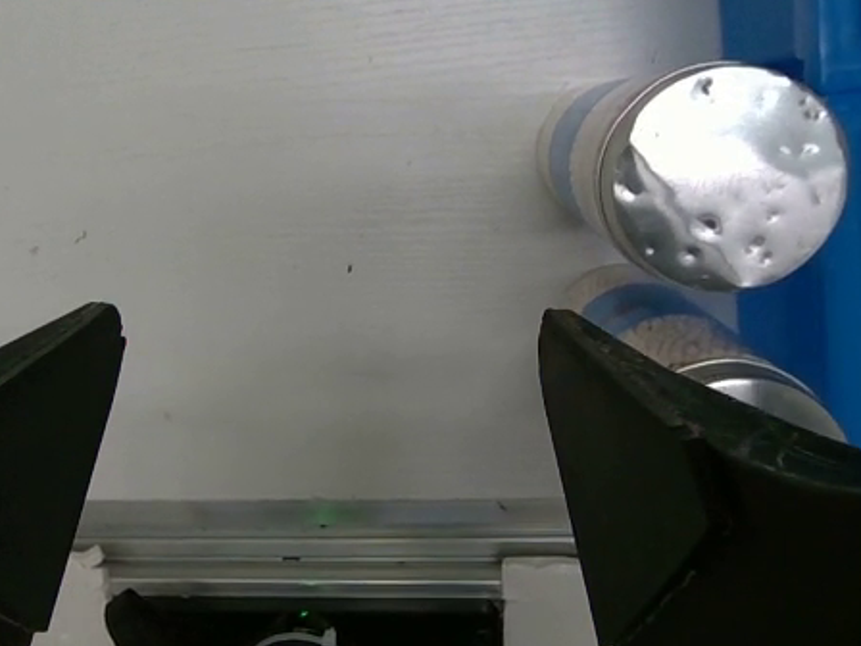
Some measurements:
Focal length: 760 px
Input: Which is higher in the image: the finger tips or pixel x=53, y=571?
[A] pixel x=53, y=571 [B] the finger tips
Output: B
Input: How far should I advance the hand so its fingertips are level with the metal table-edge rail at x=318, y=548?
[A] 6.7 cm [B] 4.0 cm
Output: B
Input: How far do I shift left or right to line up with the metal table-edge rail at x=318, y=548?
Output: left by 1.3 cm
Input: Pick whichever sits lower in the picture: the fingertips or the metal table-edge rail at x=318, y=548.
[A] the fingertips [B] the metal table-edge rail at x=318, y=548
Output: B
